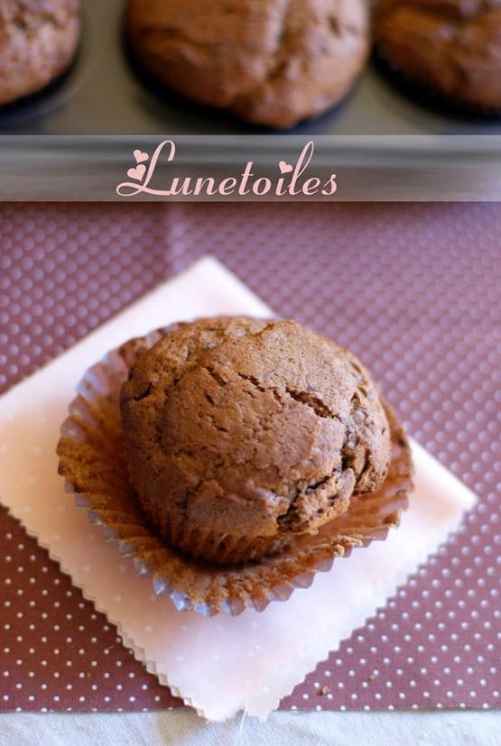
How wide should I open the fingers to get around the chocolate muffin @ <250, 435>? Use centimetres. Answer: Best guess: 7.0 centimetres.
Looking at the picture, what's the actual width of the paper muffin liner? Use centimetres. Answer: It measures about 9.7 centimetres.
Checking: how far is the paper muffin liner from my camera right now? Use centimetres. Answer: Approximately 35.7 centimetres.
Give the depth of the chocolate muffin @ <250, 435> relative to the camera. Use centimetres. Answer: Looks like 33.4 centimetres.
